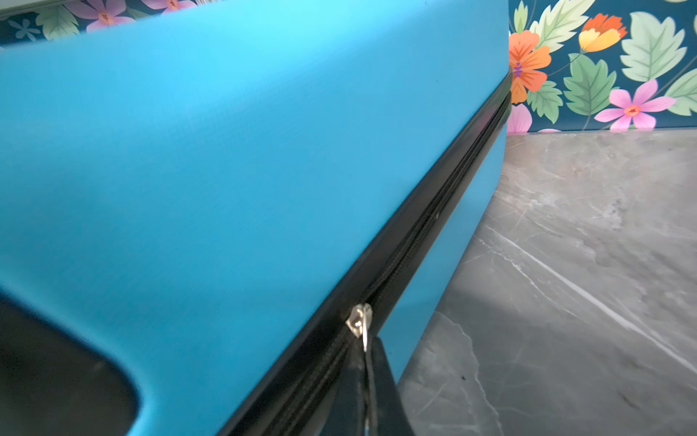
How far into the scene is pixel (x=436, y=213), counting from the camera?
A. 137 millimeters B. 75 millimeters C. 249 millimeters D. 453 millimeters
A

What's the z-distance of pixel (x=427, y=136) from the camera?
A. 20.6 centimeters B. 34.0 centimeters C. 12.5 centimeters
C

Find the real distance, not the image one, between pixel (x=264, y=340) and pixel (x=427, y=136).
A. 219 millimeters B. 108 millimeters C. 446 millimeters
B

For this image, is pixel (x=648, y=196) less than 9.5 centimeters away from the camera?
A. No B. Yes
A

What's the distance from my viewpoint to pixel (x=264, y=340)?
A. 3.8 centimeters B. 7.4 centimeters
B

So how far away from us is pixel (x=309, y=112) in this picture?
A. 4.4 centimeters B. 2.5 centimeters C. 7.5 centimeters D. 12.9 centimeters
C

